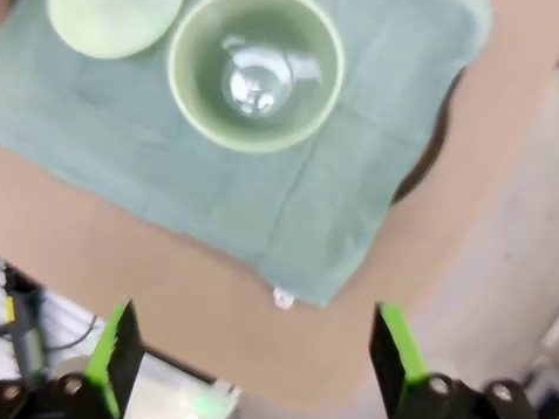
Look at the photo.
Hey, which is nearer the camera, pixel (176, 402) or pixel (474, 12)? The closer one is pixel (474, 12).
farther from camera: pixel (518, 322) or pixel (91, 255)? Pixel (518, 322) is the farther one.
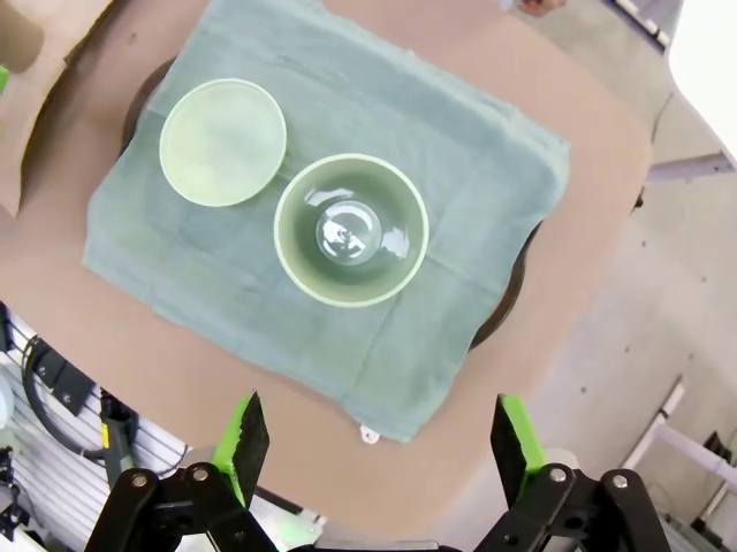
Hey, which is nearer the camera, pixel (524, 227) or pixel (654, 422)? The closer one is pixel (524, 227).
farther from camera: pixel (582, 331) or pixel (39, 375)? Pixel (582, 331) is the farther one.
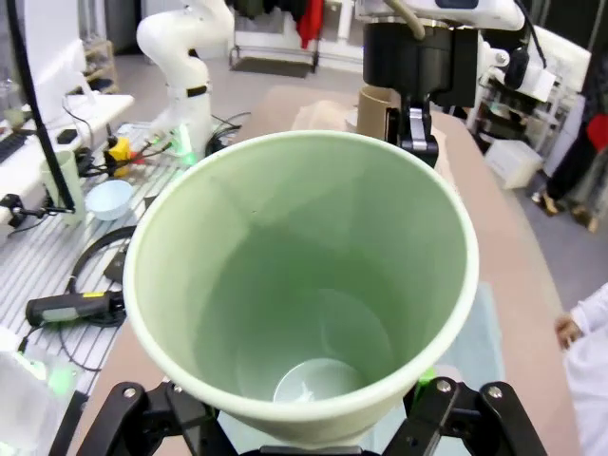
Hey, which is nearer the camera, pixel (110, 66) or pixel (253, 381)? The closer one is pixel (253, 381).
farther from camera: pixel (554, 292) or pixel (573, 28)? Pixel (573, 28) is the farther one.
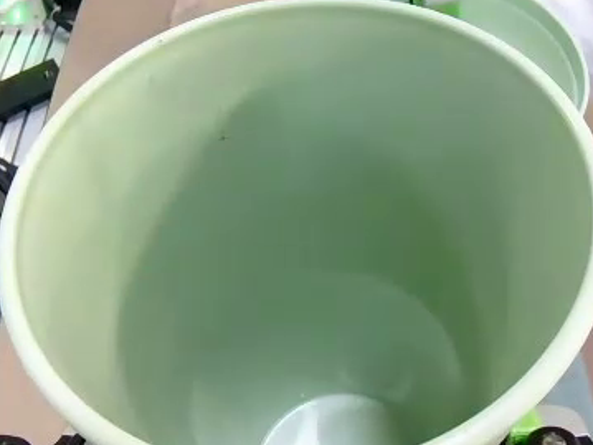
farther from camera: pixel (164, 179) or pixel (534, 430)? Pixel (164, 179) is the farther one.
